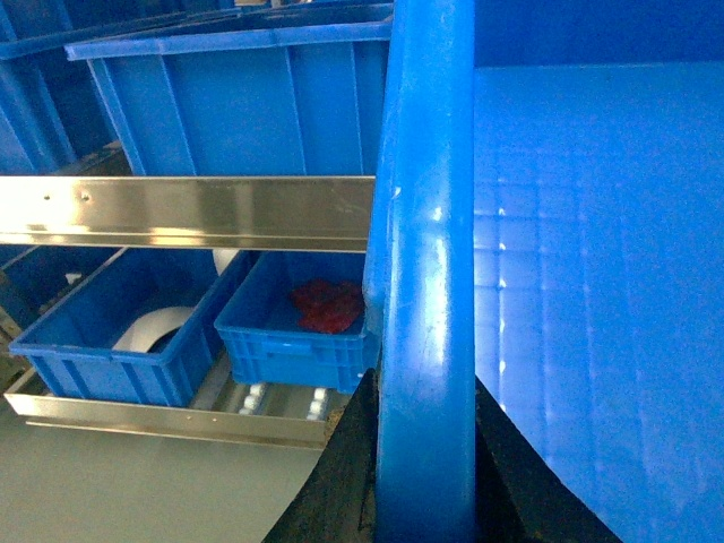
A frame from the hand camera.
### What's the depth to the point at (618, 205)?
Maybe 248 millimetres.

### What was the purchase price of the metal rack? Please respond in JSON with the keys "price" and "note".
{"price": null, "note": "The price cannot be determined from the photo."}

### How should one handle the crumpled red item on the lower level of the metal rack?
It should be grasped gently from above and lifted clear of the sides of its container.

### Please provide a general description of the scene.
The photo shows a metal rack holding several blue plastic containers on different levels, above a plain greyish floor. A large, smooth blue surface fills the right side of the view, and dark gripper parts appear at the bottom edge.

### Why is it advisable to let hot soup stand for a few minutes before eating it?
Letting it stand allows it to cool, which reduces the risk of burning the mouth.

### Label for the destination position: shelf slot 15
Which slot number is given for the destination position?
The destination position is slot 15.

